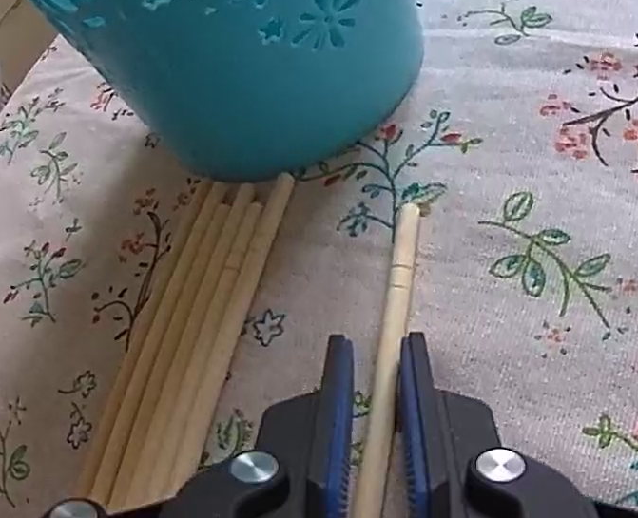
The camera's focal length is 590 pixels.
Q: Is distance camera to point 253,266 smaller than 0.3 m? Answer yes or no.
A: Yes
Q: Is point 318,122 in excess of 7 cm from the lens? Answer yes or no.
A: Yes
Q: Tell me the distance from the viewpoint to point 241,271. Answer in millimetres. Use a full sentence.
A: Relative to the camera, point 241,271 sits at a depth of 165 mm.
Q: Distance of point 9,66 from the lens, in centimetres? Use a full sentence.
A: Seen from the camera, point 9,66 lies at a depth of 113.6 cm.
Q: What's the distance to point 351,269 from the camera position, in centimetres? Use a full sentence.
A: The distance between the lens and point 351,269 is 15.3 cm.
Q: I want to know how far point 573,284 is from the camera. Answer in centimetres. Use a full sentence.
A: Point 573,284 appears at a camera distance of 12.6 cm.
